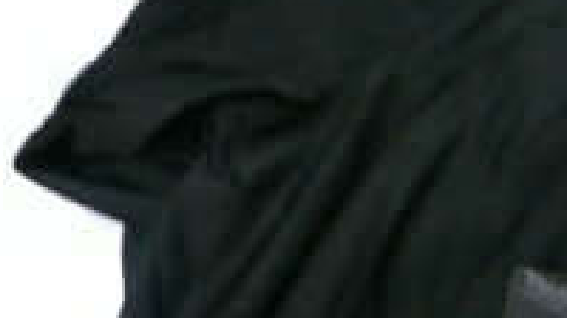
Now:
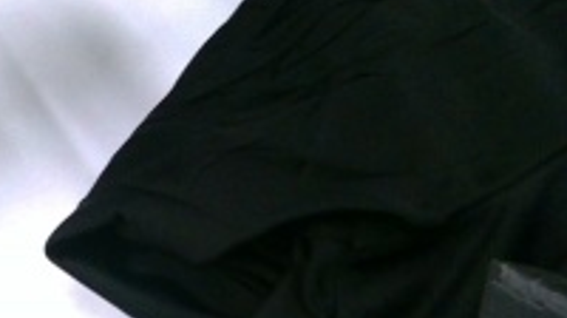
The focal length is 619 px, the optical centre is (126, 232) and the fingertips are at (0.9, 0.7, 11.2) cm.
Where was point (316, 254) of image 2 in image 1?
[219, 131]
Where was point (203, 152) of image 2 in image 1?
[136, 75]
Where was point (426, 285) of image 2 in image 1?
[305, 148]
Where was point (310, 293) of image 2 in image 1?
[217, 160]
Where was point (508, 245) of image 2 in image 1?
[364, 112]
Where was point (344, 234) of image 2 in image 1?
[239, 111]
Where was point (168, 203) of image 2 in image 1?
[107, 111]
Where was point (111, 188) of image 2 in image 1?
[63, 110]
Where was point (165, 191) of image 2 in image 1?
[104, 100]
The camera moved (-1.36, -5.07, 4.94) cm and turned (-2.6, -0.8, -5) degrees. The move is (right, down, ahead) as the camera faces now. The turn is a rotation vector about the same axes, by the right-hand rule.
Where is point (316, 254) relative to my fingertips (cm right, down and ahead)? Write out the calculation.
In image 1: (219, 131)
Lens distortion: small
Without the rotation = (219, 131) rotated by (2.6, 0.8, 5) degrees = (238, 111)
Parallax in y = 111 - 254 = -143 px
Pixels from centre = 111 - 232 = -121 px
Depth = (focal length * move down - pixels from centre * move ahead) / parallax = (619 * (-5.07) - (-121) * 4.94) / (-143) = (-3138.33 - (-597.74)) / (-143) = -2540.59 / (-143) = 17.8 cm
Right of the camera = (x - centre x) * depth / focal length = (316 - 126) * 17.8 / 619 = 5.5 cm
Down from the camera = (y - centre y) * depth / focal length = (254 - 232) * 17.8 / 619 = 0.6 cm
From the fingertips = (right, down, depth) - fingertips = (5.5, 0.6, 17.8) - (0.9, 0.7, 11.2) = (4.6, -0.1, 6.6) cm
Is that point where the fingertips would close? no
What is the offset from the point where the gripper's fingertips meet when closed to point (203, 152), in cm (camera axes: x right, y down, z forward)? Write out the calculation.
In image 1: (136, 75)
Lens distortion: small
Without the rotation = (136, 75) rotated by (2.6, 0.8, 5) degrees = (160, 47)
Parallax in y = 47 - 152 = -105 px
Pixels from centre = 47 - 232 = -185 px
Depth = (focal length * move down - pixels from centre * move ahead) / parallax = (619 * (-5.07) - (-185) * 4.94) / (-105) = (-3138.33 - (-913.9)) / (-105) = -2224.43 / (-105) = 21.2 cm
Right of the camera = (x - centre x) * depth / focal length = (203 - 126) * 21.2 / 619 = 2.6 cm
Down from the camera = (y - centre y) * depth / focal length = (152 - 232) * 21.2 / 619 = -2.7 cm
From the fingertips = (right, down, depth) - fingertips = (2.6, -2.7, 21.2) - (0.9, 0.7, 11.2) = (1.7, -3.4, 10.0) cm
Is that point where the fingertips would close? no
